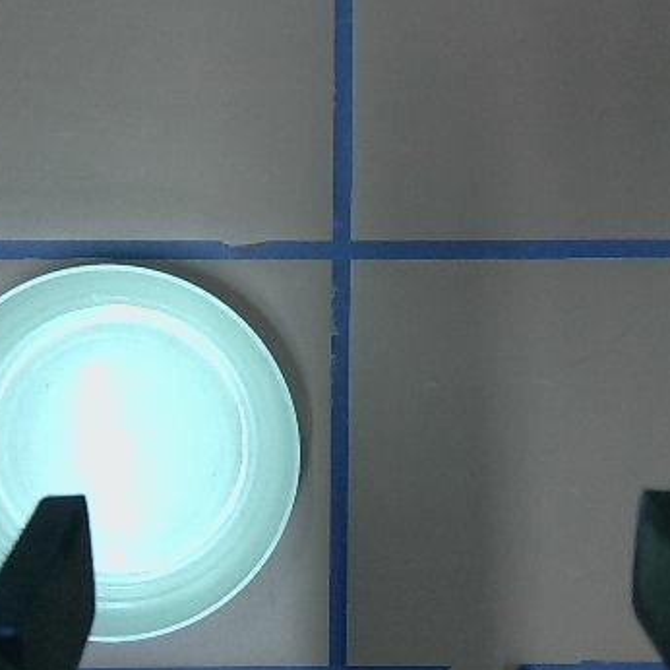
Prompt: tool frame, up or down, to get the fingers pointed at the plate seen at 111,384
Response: down

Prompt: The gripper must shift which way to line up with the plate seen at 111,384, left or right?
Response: left

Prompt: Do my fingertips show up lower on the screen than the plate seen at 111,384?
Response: yes

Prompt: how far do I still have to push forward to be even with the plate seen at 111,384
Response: 31.3 cm

